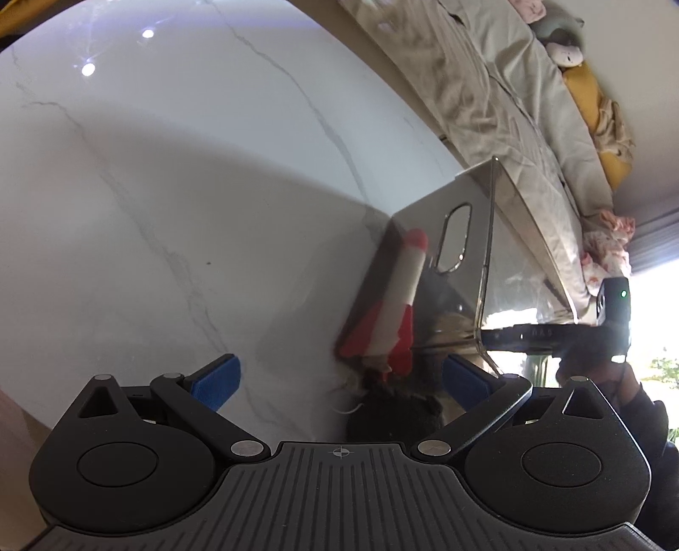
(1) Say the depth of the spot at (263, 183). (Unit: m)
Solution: Roughly 0.266 metres.
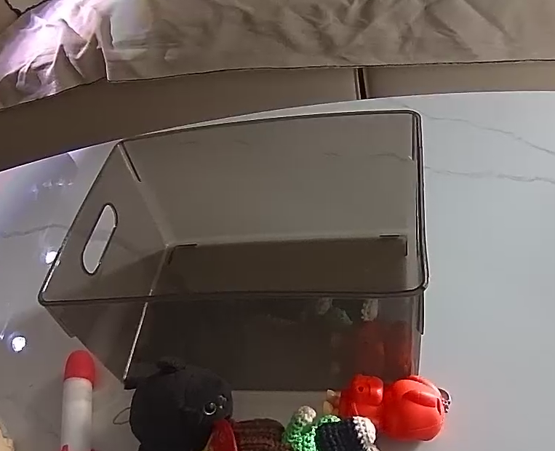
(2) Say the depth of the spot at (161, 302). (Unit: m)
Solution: Roughly 0.378 metres.
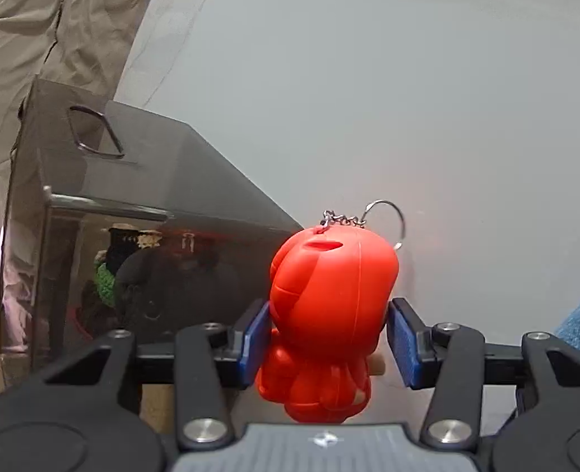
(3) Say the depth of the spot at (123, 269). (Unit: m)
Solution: Roughly 0.170 metres.
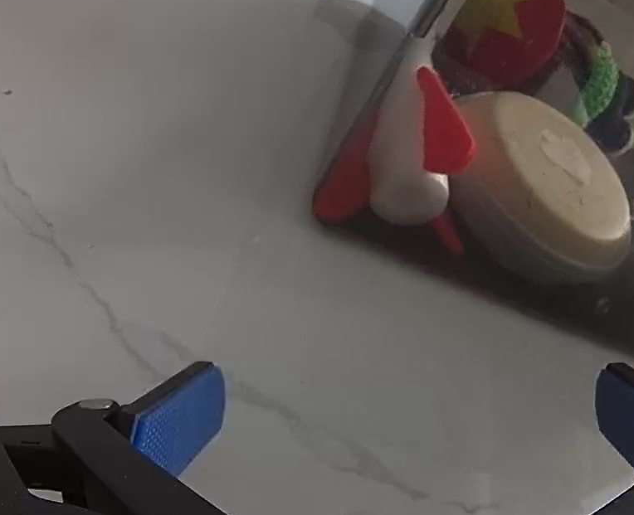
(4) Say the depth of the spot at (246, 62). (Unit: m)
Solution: Roughly 0.271 metres.
